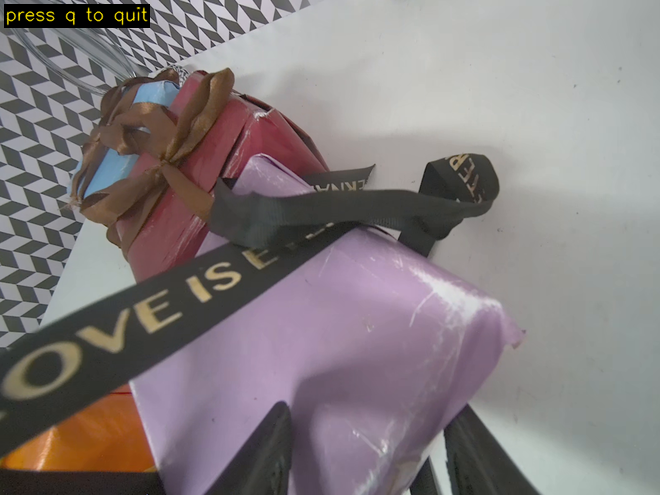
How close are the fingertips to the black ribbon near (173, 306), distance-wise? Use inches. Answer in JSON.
{"estimate_in": 2.6}

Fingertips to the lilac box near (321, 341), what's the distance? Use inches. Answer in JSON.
{"estimate_in": 1.1}

